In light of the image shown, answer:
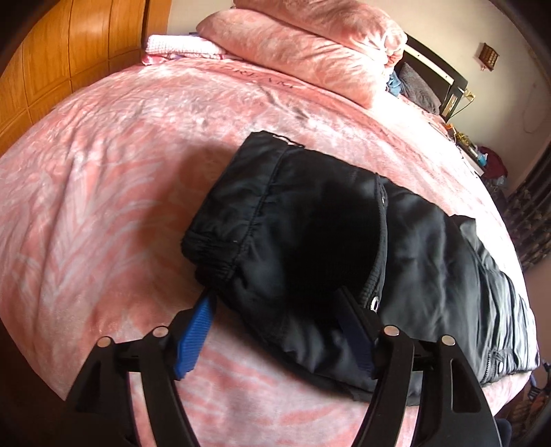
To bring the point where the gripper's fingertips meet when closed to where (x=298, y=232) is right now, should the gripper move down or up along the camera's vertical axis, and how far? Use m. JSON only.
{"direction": "up", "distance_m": 0.035}

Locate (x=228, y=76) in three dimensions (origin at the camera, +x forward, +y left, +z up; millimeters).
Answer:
(374, 107, 358)

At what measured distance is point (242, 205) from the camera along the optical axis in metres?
0.128

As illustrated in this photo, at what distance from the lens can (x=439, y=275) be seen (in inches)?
5.15

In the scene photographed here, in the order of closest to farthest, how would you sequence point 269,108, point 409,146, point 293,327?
point 293,327
point 269,108
point 409,146

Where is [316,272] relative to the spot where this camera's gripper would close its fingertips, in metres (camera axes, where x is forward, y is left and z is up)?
(-0.015, -0.024, 0.013)

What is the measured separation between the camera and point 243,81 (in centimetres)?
37.1

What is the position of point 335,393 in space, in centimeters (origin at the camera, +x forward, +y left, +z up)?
(10.9, -4.1, -10.9)

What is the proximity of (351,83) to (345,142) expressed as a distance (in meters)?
0.313

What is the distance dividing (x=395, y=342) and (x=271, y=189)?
0.117 metres

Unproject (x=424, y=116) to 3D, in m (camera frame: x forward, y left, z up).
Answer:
(0.965, -0.971, 0.765)

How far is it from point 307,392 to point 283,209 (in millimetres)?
123

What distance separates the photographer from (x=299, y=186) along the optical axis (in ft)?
0.483

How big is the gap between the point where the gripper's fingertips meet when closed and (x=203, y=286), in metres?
0.049

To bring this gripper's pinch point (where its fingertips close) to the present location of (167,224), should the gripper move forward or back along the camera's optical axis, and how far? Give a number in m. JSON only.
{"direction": "forward", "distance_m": 0.021}

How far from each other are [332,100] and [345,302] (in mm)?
497

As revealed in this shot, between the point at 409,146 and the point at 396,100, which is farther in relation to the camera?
the point at 396,100

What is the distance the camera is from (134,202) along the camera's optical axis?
5.97 inches

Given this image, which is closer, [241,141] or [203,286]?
[203,286]

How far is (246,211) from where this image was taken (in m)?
0.127

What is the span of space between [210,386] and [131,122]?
1.021 feet

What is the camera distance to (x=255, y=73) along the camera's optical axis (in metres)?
0.432

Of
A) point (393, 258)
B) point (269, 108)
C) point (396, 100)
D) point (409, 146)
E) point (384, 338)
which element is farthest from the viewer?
point (396, 100)

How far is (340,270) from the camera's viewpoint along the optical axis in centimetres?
11.3

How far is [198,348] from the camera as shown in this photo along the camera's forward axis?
0.259ft

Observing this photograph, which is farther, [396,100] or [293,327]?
[396,100]

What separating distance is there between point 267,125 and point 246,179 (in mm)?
174
